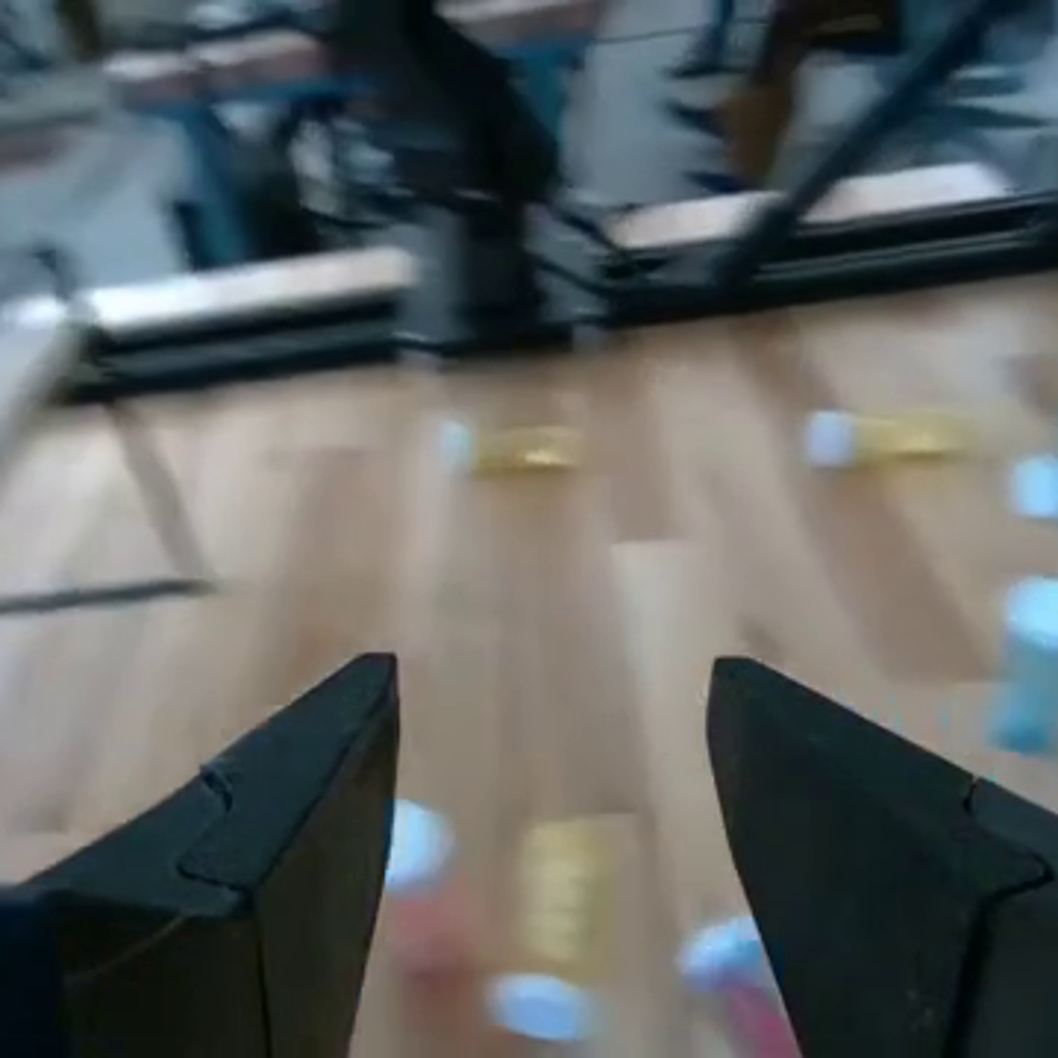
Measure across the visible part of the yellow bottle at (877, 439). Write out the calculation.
True size ≈ 7.9 cm
Edge pixels: (806, 439), (971, 439)
Size in pixels = 971 - 806 = 165 px
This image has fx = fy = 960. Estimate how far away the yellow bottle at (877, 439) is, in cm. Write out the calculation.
Depth = focal length × true size / size in pixels = 960 × 7.9 / 165 = 46.0 cm
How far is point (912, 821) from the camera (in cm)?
6.8
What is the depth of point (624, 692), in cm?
37.3
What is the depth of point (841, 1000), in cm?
7.7
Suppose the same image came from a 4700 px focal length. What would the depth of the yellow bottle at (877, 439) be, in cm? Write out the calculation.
Depth = focal length × true size / size in pixels = 4700 × 7.9 / 165 = 225.0 cm
